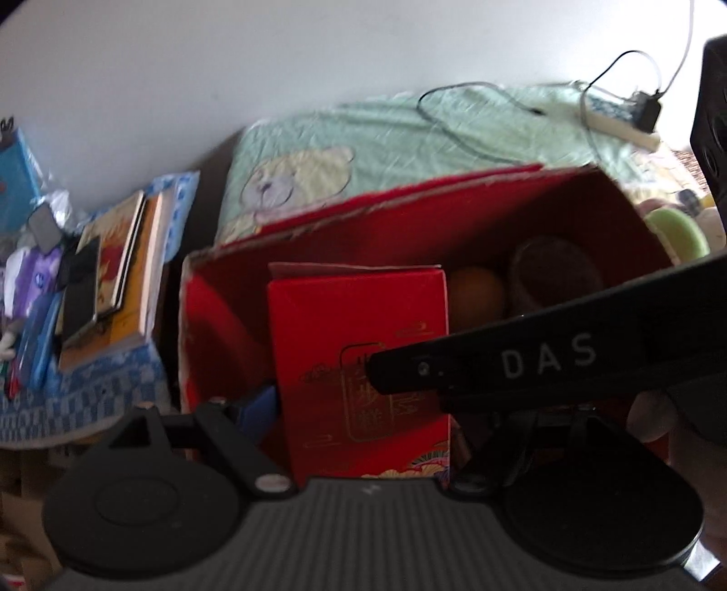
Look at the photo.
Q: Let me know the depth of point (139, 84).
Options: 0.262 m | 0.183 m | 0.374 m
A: 0.374 m
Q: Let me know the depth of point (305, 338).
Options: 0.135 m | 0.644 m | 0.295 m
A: 0.135 m
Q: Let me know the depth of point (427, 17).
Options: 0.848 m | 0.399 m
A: 0.399 m
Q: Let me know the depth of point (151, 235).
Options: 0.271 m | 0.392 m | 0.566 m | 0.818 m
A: 0.392 m
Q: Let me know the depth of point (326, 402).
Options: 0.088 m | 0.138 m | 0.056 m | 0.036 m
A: 0.138 m
